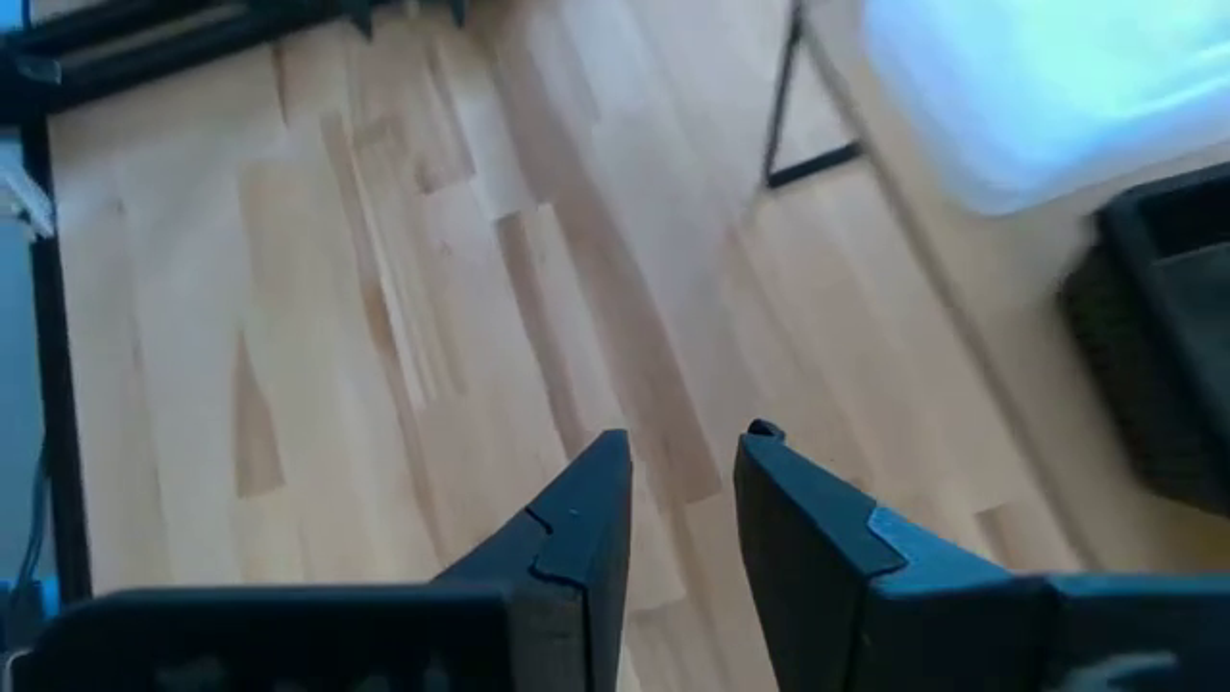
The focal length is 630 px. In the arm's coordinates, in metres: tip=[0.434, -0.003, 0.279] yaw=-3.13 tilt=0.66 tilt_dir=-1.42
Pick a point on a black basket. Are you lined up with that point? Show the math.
Black basket: at (1146, 289)
Going straight down, the gripper lands at: (691, 514)
Gap right in the picture ≈ 0.196 m
Gap up in the picture ≈ 0.089 m
Picture right, in the arm's axes = (cos(yaw), sin(yaw)) = (cos(-3.13), sin(-3.13)) = (-1.000, -0.012)
Picture up, in the arm's axes = (-sin(yaw), cos(yaw)) = (0.012, -1.000)
Move = gap right × picture right + gap up × picture up = 0.196 × (-1.000, -0.012) + 0.089 × (0.012, -1.000) = (-0.195, -0.091) m
Goal = tip + move = (0.434, -0.003) + (-0.195, -0.091) = (0.239, -0.094) m
Length of the move = √((-0.195)² + (-0.091)²) = 0.215 m
Lined up (within 0.02 m)? 0.215 ≥ 0.02, so no
